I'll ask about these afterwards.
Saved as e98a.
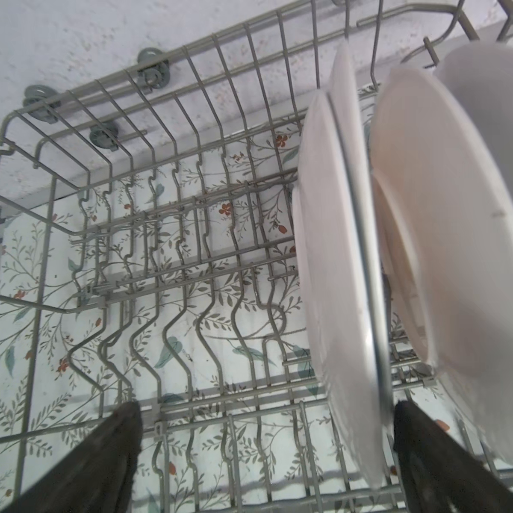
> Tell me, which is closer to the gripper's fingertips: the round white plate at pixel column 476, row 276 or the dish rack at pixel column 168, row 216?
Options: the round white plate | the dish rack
the round white plate
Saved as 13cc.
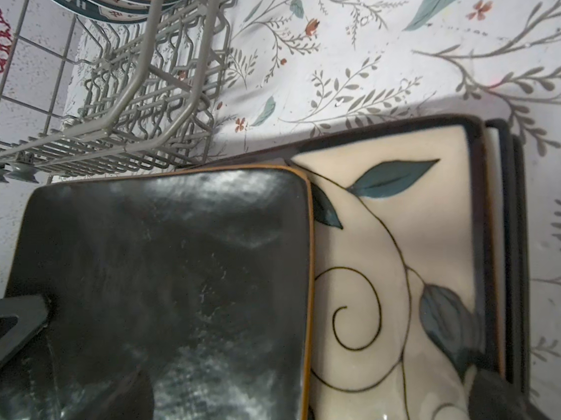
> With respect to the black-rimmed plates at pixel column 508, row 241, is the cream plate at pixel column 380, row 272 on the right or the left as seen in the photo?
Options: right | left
left
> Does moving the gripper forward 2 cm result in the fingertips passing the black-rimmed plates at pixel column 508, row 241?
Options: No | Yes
No
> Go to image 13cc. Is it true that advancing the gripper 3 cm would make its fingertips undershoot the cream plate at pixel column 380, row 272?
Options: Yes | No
Yes
